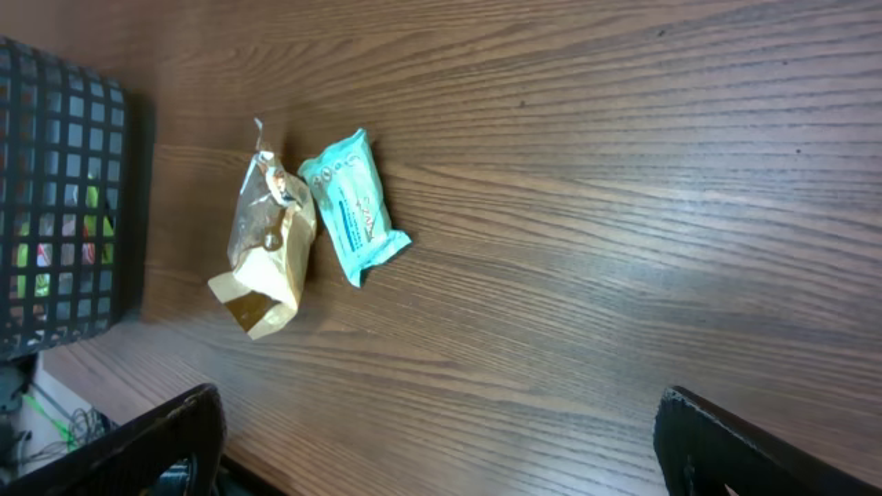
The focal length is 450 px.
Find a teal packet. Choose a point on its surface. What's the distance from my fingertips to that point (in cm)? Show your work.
Where the fingertips would meet: pixel (436, 410), depth ≈ 9.5 cm
Teal packet: pixel (341, 177), depth ≈ 40.6 cm
Ahead = object depth − fingertip depth = 40.6 − 9.5 = 31.1 cm
Right of the fingertips ≈ -8.7 cm
Down from the fingertips ≈ -9.8 cm
Distance = √(ahead² + right² + down²) = √(31.1² + (-8.7)² + (-9.8)²) = 33.7 cm
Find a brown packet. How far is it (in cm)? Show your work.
Position in the image: (258, 290)
Opposite edges: (235, 223), (309, 244)
Size in pixels = √((309 − 235)² + (244 − 223)²) = 77 px
Actual size ≈ 6.8 cm
Distance from the camera = focal length × actual size / size in pixels = 450 × 6.8 / 77 = 39.7 cm
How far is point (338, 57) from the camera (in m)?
0.455
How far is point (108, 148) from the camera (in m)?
0.572
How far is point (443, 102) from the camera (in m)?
0.393
